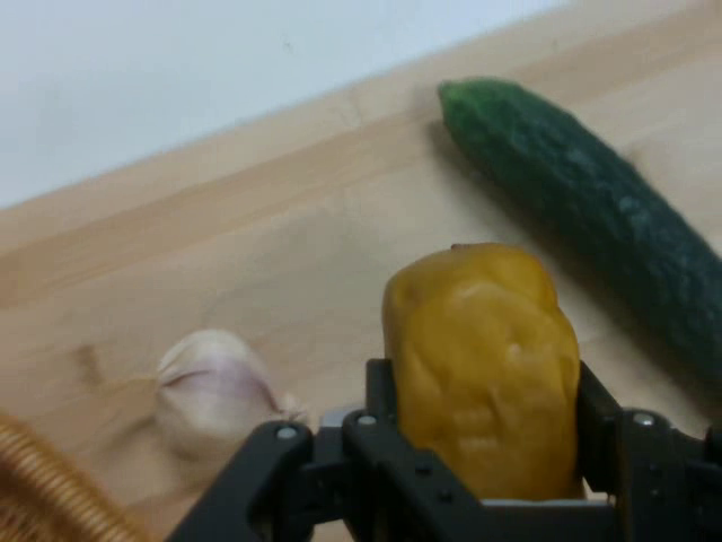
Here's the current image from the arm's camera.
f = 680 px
Locate a garlic bulb with one point.
(x=216, y=387)
Which of the spot at pixel (x=350, y=140) and the spot at pixel (x=625, y=289) is at the greater distance from the camera?
spot at pixel (x=350, y=140)
The spot at pixel (x=363, y=54) — depth? Give it in centimetres.
31.3
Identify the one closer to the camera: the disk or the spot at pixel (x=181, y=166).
not in view
